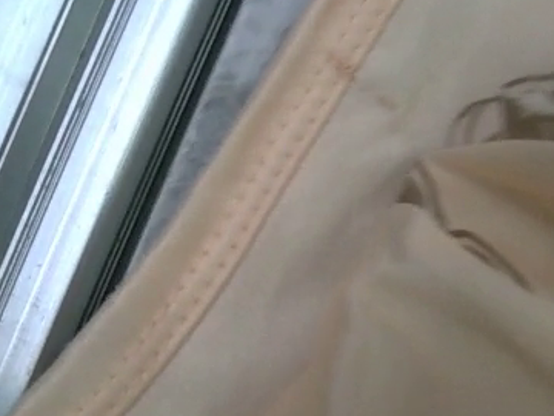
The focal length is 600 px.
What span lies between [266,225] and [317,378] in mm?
26

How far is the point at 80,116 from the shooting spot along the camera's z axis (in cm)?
10.1

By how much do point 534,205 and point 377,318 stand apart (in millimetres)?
30

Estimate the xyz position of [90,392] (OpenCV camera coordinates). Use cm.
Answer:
(-3.0, 3.0, 9.8)

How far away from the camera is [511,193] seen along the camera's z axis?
3.63 inches

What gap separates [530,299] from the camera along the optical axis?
88 mm

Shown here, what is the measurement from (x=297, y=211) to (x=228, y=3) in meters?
0.036

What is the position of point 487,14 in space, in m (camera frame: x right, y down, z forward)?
(0.035, -0.032, 0.101)

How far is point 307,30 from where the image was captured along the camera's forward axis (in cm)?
10.1

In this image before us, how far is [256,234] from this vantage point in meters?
0.099

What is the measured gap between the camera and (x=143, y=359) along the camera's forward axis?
0.099 meters

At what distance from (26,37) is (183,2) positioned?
2.5 cm

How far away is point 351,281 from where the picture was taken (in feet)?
0.319

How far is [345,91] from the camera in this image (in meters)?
0.100

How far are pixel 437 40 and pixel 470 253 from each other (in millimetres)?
36

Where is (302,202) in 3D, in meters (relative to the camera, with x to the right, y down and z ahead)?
(0.004, -0.001, 0.100)

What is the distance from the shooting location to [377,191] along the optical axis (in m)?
0.100
